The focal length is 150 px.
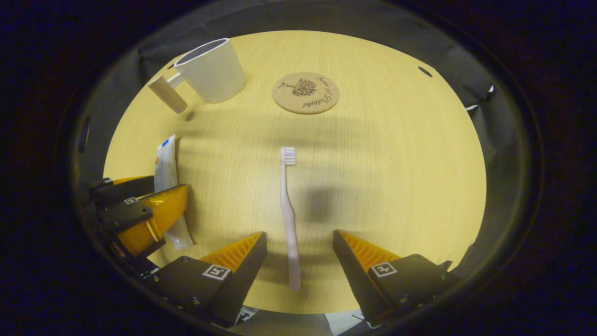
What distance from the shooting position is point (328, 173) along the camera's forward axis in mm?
164

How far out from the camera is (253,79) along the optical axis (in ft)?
0.64

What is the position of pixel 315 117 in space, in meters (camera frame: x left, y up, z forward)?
(-0.028, 0.091, 0.174)

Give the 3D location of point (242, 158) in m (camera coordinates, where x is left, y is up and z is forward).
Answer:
(0.060, 0.033, 0.175)

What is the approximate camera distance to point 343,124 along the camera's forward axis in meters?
0.17

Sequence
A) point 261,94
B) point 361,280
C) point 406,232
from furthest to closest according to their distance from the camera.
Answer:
point 261,94 > point 406,232 > point 361,280

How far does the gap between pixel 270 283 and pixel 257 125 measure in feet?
0.76

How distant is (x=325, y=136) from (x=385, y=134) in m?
0.08

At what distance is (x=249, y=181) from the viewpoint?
17.0 centimetres

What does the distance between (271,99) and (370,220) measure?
215mm

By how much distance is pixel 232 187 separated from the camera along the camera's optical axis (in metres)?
0.17

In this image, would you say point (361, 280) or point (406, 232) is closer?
point (361, 280)

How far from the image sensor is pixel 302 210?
0.535ft

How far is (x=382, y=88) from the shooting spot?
17.5cm

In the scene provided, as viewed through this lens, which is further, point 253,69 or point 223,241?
point 253,69

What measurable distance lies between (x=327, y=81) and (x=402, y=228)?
9.93 inches

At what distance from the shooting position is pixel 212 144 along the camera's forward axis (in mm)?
181
